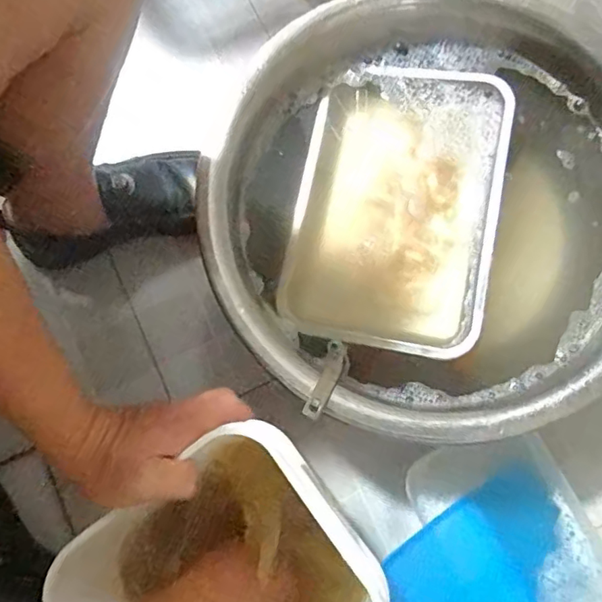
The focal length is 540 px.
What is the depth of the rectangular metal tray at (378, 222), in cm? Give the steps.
Edge pixels: (419, 67), (373, 348)
Actual size ≈ 31.1 cm
Size in pixels = √((419 - 373)² + (348 - 67)²) = 285 px
Distance = focal length × actual size / size in pixels = 540 × 31.1 / 285 = 58.9 cm
